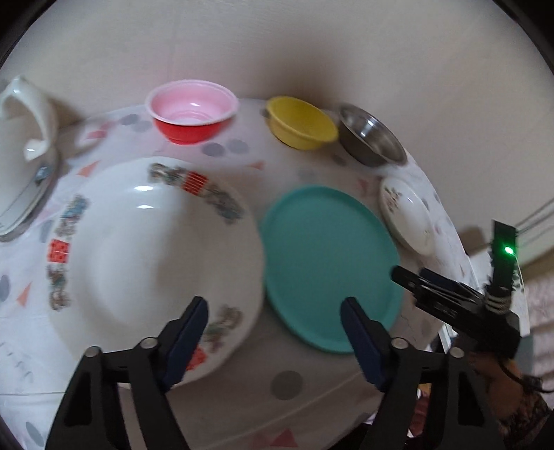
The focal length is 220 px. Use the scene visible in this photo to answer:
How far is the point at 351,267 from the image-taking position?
0.750 feet

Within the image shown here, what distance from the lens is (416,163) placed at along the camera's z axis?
1.567ft

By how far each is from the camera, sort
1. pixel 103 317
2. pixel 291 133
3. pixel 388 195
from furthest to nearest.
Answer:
pixel 388 195
pixel 291 133
pixel 103 317

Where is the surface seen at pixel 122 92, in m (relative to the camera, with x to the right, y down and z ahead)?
(-0.215, -0.194, 0.203)

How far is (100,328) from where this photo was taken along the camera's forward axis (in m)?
0.10

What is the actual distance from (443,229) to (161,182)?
53.4 centimetres

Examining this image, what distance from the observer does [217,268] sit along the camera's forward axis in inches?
6.65

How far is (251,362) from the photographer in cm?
14.7

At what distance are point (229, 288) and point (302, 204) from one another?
133 millimetres

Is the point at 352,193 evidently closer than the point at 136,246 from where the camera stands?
No

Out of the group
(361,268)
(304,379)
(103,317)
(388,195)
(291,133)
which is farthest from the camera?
(388,195)

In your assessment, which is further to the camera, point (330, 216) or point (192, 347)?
point (330, 216)

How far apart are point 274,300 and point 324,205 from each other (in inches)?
5.31

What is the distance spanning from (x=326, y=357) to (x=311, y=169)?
230 mm

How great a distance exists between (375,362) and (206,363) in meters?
0.10

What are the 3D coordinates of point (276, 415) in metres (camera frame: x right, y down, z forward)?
(0.000, 0.157, 0.127)

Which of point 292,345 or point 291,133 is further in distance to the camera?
point 291,133

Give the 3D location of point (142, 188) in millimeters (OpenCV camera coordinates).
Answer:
(-120, -36, 166)

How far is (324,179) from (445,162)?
80.6 centimetres

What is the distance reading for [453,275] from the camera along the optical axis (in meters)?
0.32

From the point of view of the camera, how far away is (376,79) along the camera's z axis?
40.7cm

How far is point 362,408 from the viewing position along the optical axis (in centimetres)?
14.9

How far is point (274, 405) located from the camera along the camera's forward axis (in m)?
0.13
